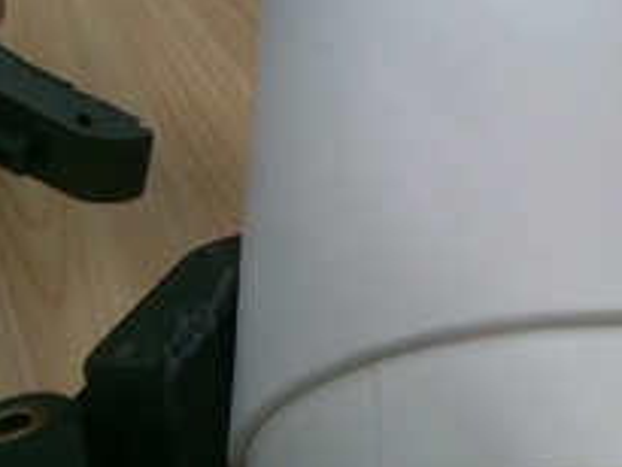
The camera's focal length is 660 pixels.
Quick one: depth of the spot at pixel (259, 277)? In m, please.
Roughly 0.070 m from the viewpoint.
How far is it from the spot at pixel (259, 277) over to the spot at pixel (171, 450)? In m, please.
Roughly 0.019 m in a straight line.
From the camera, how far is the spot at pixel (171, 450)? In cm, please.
I'd say 6.9 cm.
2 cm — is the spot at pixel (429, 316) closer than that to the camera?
nope
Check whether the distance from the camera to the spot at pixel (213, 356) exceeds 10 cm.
nope
